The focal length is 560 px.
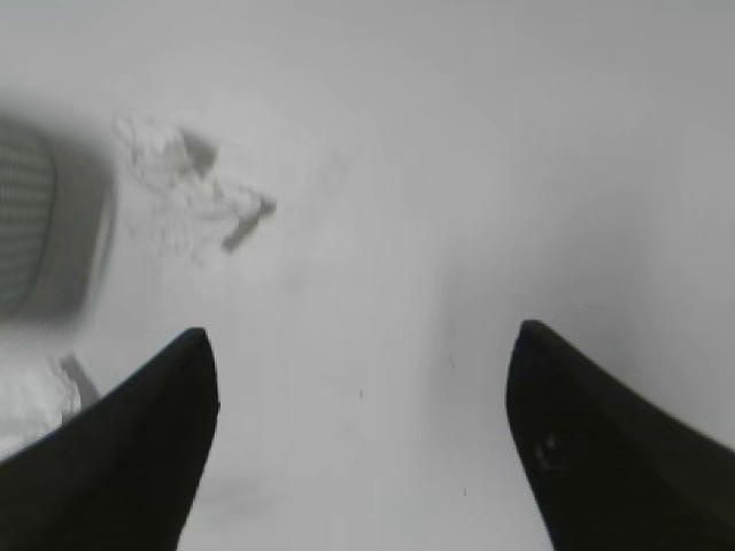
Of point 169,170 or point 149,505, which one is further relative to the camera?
point 169,170

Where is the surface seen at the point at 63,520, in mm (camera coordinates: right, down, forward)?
(-33, 28, 61)

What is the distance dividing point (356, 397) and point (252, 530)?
4.45 inches

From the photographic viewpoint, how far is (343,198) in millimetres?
358

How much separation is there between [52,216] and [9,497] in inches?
13.71

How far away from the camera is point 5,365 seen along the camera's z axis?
374 mm

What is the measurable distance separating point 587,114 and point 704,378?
180 millimetres

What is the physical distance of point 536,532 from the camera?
1.200 feet

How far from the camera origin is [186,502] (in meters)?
0.104

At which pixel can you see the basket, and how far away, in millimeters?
(26, 217), 331 millimeters

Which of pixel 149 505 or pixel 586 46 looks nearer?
pixel 149 505

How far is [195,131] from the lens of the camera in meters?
0.360

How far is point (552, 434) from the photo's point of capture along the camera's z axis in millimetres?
100

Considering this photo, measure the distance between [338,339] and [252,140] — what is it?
138 millimetres

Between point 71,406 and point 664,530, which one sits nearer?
point 664,530

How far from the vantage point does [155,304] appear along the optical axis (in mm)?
367

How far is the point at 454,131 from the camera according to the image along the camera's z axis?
353mm

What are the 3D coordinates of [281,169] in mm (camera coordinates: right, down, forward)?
(-56, -54, 359)
